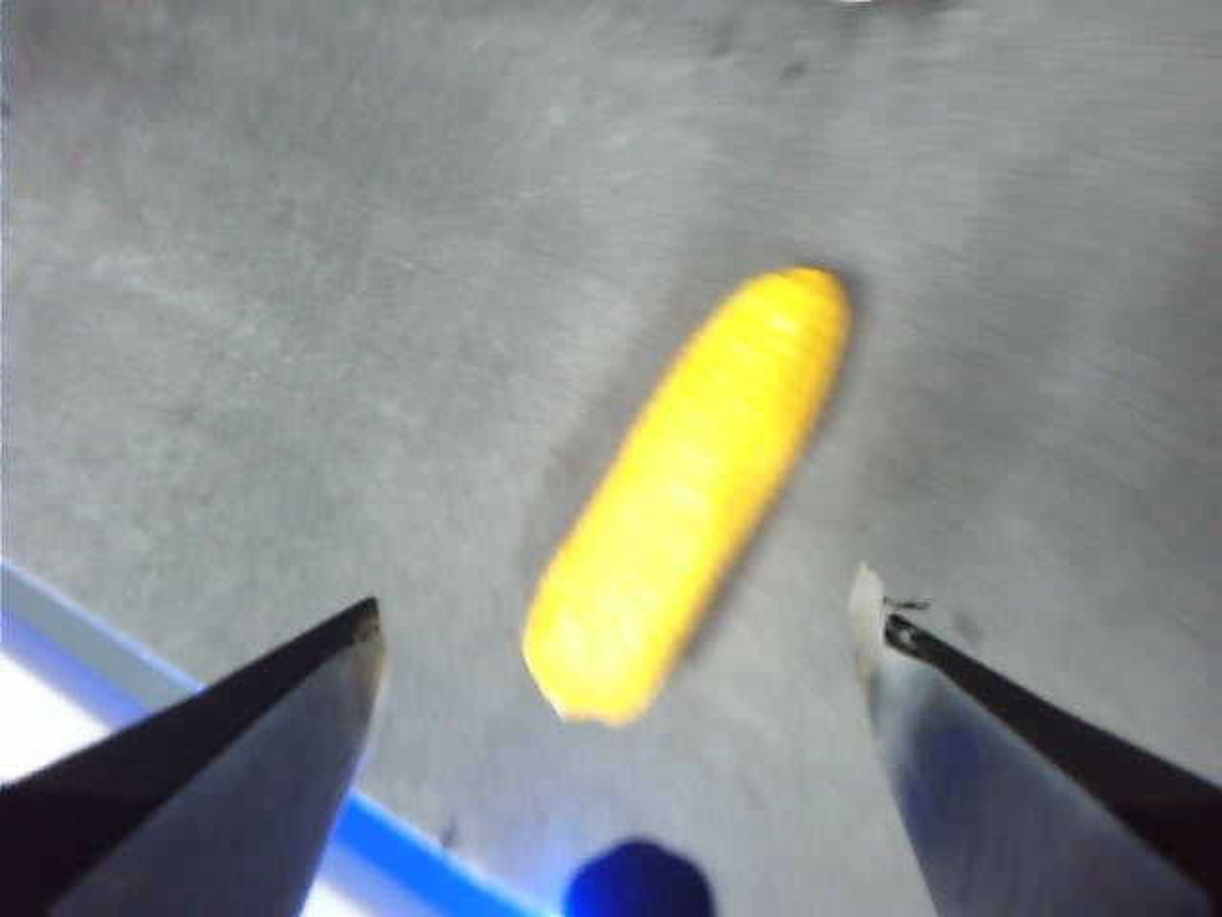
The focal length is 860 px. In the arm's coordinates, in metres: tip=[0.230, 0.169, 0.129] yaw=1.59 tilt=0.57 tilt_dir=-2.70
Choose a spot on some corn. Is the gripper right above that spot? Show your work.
Corn: pixel (692, 495)
Where the gripper would land: (726, 602)
Offset right in the image ≈ -0.004 m
Offset up in the image ≈ 0.029 m
Image right, in the arm's axes = (cos(yaw), sin(yaw)) = (cos(1.59), sin(1.59)) = (-0.019, 1.000)
Image up, in the arm's axes = (-sin(yaw), cos(yaw)) = (-1.000, -0.019)
Move = offset right · image right + offset up · image up = -0.004 · (-0.019, 1.000) + 0.029 · (-1.000, -0.019) = (-0.029, -0.005) m
Target = tip + move = (0.230, 0.169) + (-0.029, -0.005) = (0.201, 0.164) m
Length of the move = √((-0.029)² + (-0.005)²) = 0.029 m
Lined up (within 0.02 m)? 0.029 ≥ 0.02, so no
